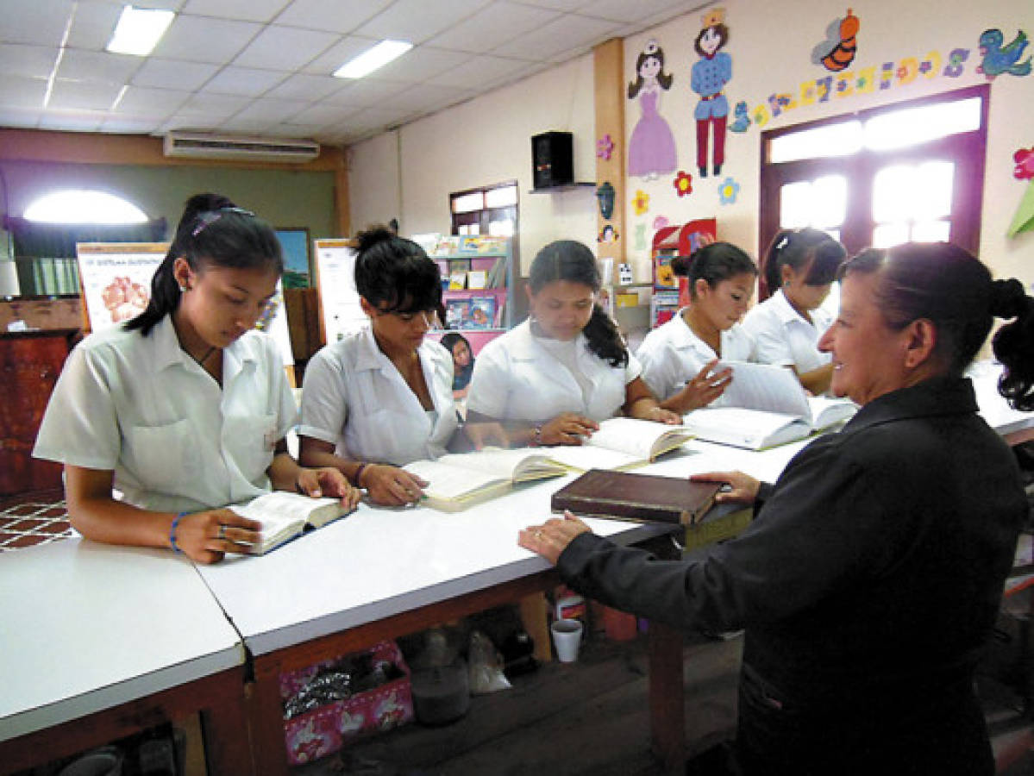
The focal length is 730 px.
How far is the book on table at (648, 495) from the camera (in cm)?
144.7
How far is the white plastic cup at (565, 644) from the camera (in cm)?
259.6
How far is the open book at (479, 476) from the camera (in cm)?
165.5
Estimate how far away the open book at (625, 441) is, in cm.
187.0
